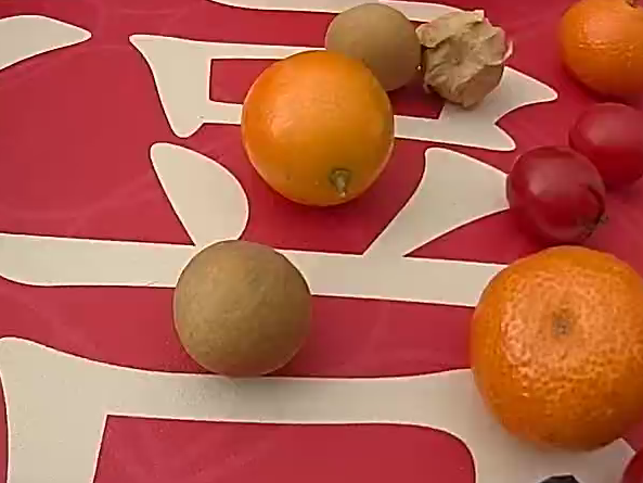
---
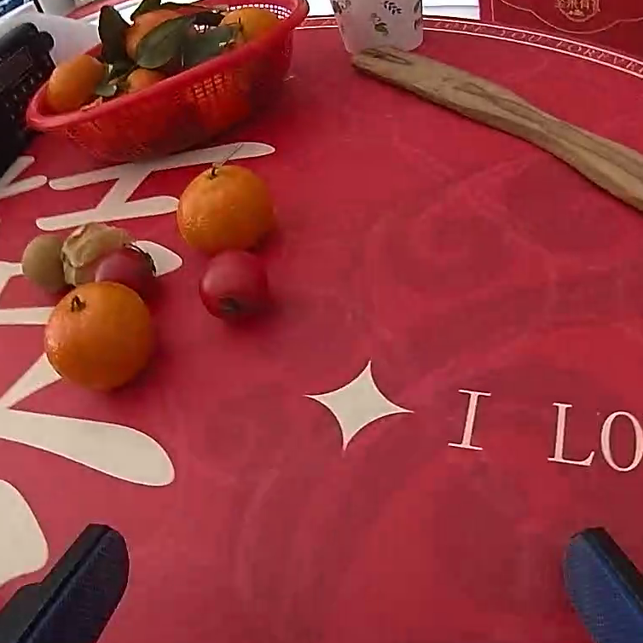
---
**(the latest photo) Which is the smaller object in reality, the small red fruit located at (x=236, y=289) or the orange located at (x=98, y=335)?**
The small red fruit.

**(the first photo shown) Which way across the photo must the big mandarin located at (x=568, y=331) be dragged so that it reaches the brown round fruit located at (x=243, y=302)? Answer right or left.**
Left.

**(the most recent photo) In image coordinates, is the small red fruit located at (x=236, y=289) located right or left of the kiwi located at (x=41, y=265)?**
Right.

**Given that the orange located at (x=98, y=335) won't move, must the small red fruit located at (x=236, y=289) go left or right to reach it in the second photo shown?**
Left.

